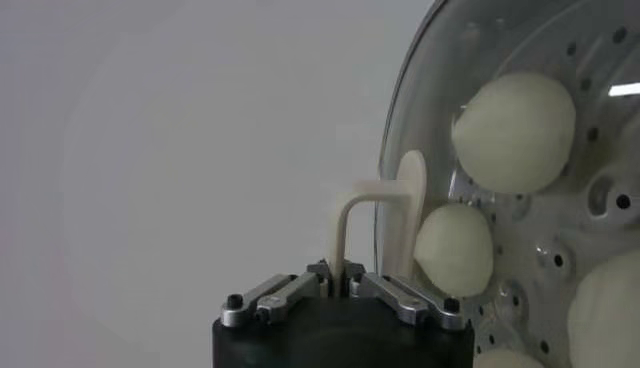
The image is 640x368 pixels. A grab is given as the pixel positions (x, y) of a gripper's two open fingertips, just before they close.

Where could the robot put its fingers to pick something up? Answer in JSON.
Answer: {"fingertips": [[501, 67], [561, 183]]}

